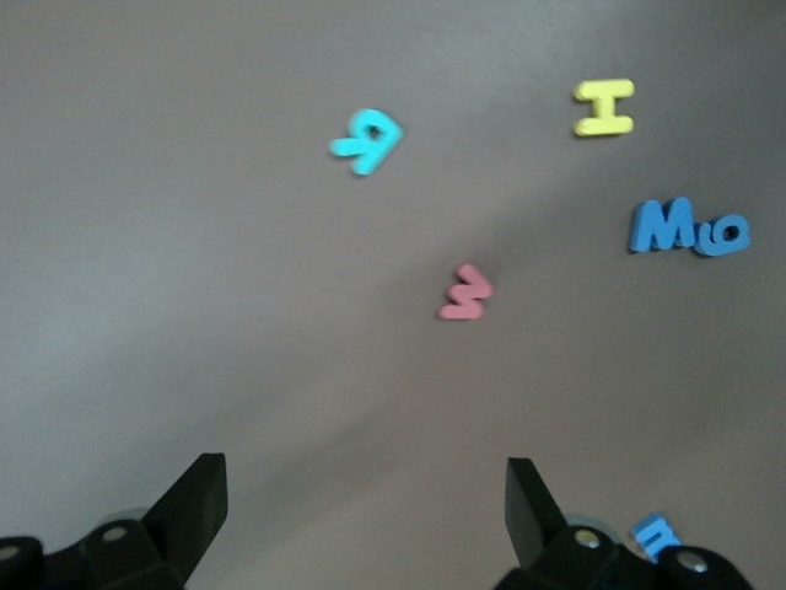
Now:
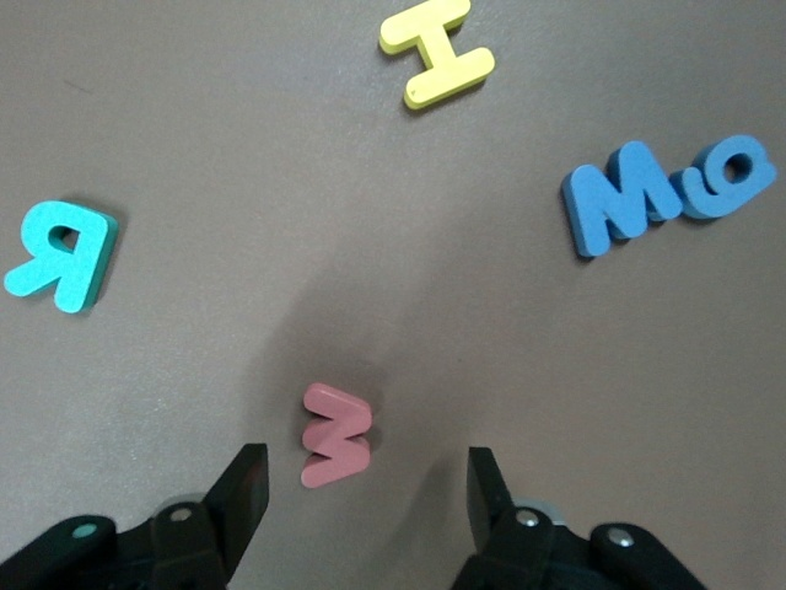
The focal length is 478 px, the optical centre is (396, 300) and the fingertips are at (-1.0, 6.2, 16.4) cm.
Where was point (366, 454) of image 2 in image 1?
[481, 310]
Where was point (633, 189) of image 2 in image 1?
[673, 223]
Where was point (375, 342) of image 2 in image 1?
[506, 254]
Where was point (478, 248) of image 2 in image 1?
[578, 223]
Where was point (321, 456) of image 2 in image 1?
[454, 303]
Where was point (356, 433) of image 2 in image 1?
[480, 297]
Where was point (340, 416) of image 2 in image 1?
[474, 285]
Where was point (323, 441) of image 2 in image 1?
[459, 296]
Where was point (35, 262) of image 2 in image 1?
[350, 139]
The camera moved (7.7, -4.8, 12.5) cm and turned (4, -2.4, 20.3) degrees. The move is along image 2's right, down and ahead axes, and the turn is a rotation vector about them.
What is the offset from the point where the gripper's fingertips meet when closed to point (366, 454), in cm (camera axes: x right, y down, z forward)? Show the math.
In image 1: (481, 310)
Lens distortion: small
Corrected for the turn = (481, 310) rotated by (-4, 2.4, -20.3) degrees = (506, 309)
Disparity in y = 309 - 454 = -145 px
Pixels from centre = 309 - 300 = 9 px
Depth = (focal length * move down - pixels from centre * move ahead) / disparity = (478 * (-4.8) - 9 * 12.5) / (-145) = (-2294.4 - 112.5) / (-145) = -2406.9 / (-145) = 16.6 cm
Right of the camera = (x - centre x) * depth / focal length = (366 - 396) * 16.6 / 478 = -1.0 cm
Down from the camera = (y - centre y) * depth / focal length = (454 - 300) * 16.6 / 478 = 5.3 cm
Offset = (right, down, depth) - fingertips = (-1.0, 5.3, 16.6) - (-1.0, 6.2, 16.4) = (0.0, -0.9, 0.2) cm
If I closed now, would that point be between the fingertips? yes
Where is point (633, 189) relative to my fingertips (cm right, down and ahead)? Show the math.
In image 1: (673, 223)
Lens distortion: small, but there's too little parallax to triangulate reliably
Depth by eye ≈ 16.9 cm
Right of the camera = (x - centre x) * depth / focal length = (633 - 396) * 16.9 / 478 = 8.4 cm
Down from the camera = (y - centre y) * depth / focal length = (189 - 300) * 16.9 / 478 = -3.9 cm
Offset = (right, down, depth) - fingertips = (8.4, -3.9, 16.9) - (-1.0, 6.2, 16.4) = (9.4, -10.1, 0.5) cm
If I closed now, would that point be between the fingertips? no
